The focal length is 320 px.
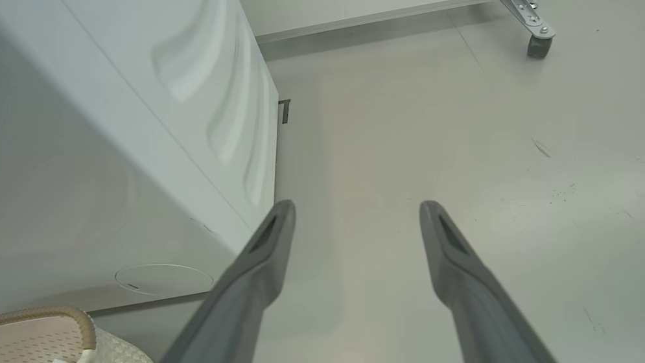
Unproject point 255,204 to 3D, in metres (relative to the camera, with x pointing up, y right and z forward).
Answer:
(-0.030, -0.086, 0.417)

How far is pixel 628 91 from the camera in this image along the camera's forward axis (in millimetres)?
496

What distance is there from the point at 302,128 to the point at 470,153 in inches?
11.89

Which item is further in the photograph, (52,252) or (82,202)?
(52,252)

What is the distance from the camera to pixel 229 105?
1.264ft

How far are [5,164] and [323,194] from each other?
1.192ft

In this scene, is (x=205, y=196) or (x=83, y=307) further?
(x=83, y=307)

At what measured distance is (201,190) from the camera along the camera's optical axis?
293mm

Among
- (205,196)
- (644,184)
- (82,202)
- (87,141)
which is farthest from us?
(644,184)

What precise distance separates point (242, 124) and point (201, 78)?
9.7cm

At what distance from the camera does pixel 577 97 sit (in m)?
0.512

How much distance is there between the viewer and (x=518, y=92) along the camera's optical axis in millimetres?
552

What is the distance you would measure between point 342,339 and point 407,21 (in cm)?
72.4

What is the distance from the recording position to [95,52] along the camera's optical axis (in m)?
0.198

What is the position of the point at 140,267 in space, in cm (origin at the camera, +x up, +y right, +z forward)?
(-8.9, -18.7, 33.8)

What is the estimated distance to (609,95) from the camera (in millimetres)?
500

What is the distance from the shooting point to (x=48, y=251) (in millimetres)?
296

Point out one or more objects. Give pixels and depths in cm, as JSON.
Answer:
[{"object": "caster", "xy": [539, 45], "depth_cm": 57.1}]
